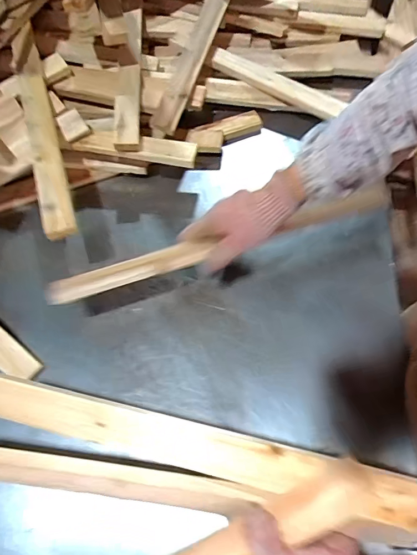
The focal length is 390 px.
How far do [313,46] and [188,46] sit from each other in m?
0.238

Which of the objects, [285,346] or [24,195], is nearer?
[285,346]

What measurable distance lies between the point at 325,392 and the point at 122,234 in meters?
0.391

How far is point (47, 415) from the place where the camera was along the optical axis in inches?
15.15

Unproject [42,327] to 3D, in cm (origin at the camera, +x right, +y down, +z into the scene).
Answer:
(-24.1, 7.2, 56.4)

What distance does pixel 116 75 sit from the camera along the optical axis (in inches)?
27.13

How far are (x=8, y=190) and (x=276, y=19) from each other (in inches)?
24.03

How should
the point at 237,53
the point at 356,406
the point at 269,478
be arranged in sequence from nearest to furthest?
the point at 269,478 < the point at 356,406 < the point at 237,53

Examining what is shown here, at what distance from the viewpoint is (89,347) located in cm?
55.4

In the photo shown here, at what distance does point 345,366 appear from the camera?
19.91 inches

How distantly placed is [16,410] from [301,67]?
0.706 m

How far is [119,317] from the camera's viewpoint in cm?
57.2

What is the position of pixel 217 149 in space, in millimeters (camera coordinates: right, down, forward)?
(16, -223, 675)

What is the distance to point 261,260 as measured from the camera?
1.975ft

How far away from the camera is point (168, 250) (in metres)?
0.530

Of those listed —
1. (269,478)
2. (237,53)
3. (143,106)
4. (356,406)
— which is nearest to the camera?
(269,478)

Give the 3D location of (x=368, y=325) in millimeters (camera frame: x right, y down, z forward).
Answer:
(213, 64, 517)

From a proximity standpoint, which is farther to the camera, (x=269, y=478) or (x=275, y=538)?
(x=269, y=478)

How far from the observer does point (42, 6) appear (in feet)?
2.590

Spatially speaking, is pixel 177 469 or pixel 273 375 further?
pixel 273 375

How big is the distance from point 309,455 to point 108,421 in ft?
0.634

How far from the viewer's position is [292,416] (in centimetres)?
49.4

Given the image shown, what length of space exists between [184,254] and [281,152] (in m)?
0.301
